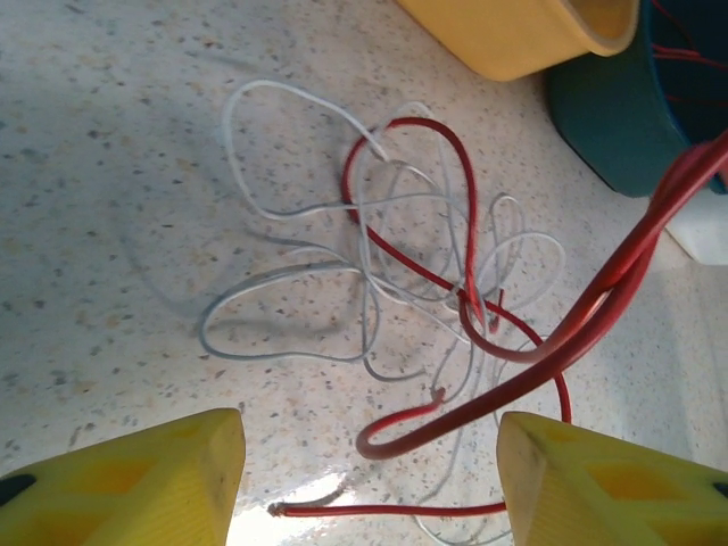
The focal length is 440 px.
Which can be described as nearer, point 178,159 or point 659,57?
point 178,159

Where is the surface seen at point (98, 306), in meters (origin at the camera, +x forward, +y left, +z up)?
(0.127, 0.077, -0.010)

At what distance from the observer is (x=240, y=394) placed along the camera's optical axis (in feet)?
0.492

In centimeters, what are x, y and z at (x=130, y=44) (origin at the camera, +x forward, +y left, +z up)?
(13.8, 7.4, 7.2)

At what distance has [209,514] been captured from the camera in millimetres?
76

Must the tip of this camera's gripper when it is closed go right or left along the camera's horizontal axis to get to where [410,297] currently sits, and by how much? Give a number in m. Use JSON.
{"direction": "right", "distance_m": 0.020}

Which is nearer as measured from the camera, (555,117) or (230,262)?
(230,262)

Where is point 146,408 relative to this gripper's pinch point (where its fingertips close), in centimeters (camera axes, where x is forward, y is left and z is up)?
(3.9, 6.7, -0.7)

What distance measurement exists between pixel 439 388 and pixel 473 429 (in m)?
0.032

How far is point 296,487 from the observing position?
159 mm

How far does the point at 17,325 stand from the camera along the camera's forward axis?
0.116 m

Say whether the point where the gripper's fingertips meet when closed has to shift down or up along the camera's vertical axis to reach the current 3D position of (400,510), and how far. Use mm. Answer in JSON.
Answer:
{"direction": "down", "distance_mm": 66}

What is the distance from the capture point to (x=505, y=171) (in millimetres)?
254

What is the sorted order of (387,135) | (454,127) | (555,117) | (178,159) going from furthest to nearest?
(555,117)
(454,127)
(387,135)
(178,159)

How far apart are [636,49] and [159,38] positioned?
0.755 feet

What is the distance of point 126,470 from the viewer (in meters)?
0.071

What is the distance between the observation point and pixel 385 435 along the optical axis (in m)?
0.185

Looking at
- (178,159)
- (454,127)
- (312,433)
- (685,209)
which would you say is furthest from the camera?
(685,209)

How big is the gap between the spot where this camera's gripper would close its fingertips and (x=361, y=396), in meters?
0.088

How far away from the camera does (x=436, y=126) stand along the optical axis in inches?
8.50

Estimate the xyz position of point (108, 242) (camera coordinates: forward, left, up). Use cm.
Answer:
(13.0, 7.6, 0.9)

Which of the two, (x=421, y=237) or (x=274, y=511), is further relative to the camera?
(x=421, y=237)

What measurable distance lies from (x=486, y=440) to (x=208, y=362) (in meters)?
0.149

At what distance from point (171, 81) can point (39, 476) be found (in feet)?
0.407

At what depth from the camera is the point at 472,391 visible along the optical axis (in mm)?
220

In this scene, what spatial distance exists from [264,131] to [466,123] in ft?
0.394

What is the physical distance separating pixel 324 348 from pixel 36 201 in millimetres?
103
